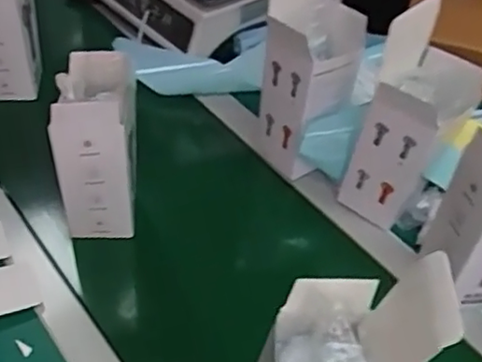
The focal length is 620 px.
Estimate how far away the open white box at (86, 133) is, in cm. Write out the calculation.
Opposite edges: (92, 50), (91, 239)
Real size ≈ 19.9 cm
Size in pixels = sqrt((92 - 91)^2 + (239 - 50)^2) = 189 px
Distance = focal length * real size / size in pixels = 620 * 19.9 / 189 = 65.3 cm
